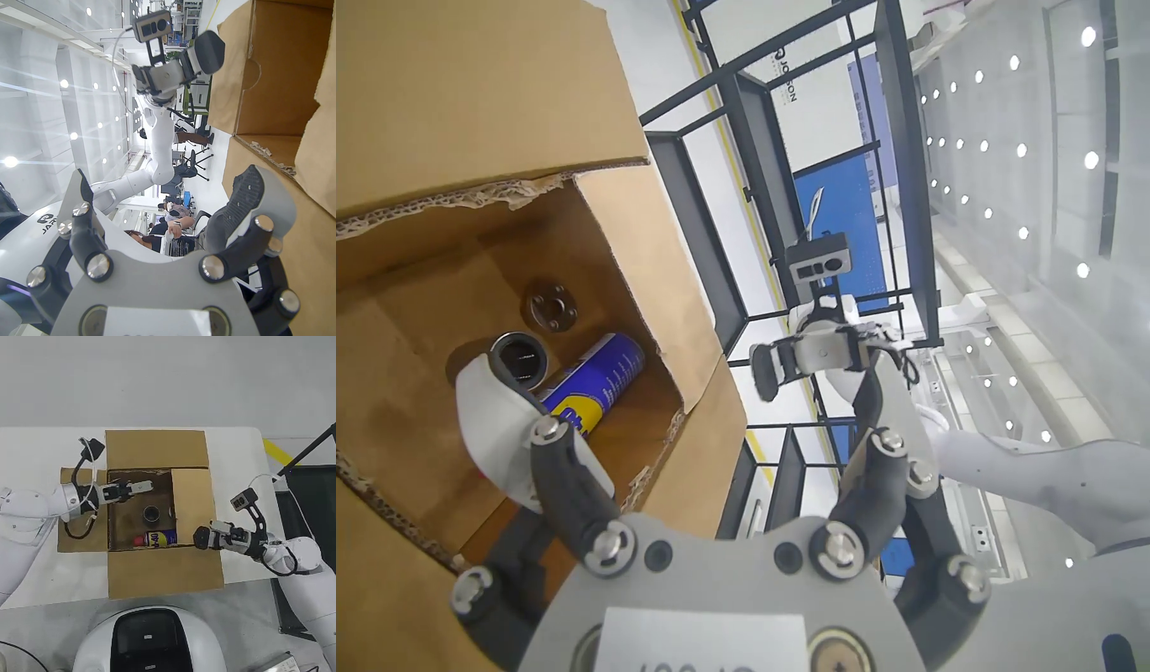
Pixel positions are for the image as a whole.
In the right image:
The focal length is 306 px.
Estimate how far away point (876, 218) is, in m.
2.62
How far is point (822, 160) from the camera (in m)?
2.50
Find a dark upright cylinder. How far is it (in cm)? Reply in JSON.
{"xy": [519, 360], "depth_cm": 26.6}
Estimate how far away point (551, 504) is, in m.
0.06
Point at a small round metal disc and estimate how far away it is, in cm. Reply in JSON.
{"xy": [551, 309], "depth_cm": 34.3}
